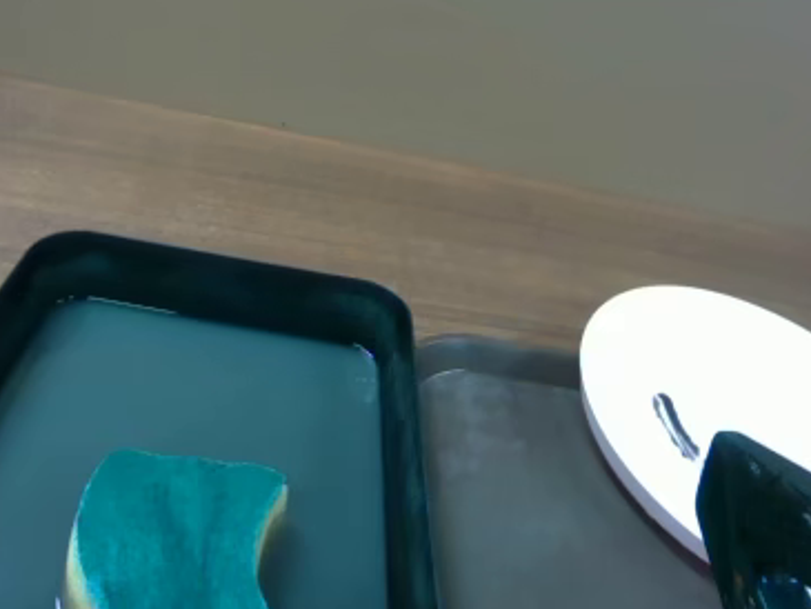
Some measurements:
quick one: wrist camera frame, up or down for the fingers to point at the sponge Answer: Needs to go down.
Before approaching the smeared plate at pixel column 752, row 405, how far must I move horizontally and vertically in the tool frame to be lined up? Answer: It's 22.2 cm to the right and 18.8 cm down in the gripper's frame.
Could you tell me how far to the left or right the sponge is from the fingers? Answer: Close to 5.4 cm to the left.
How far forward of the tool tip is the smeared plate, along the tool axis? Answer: 23.1 cm ahead.
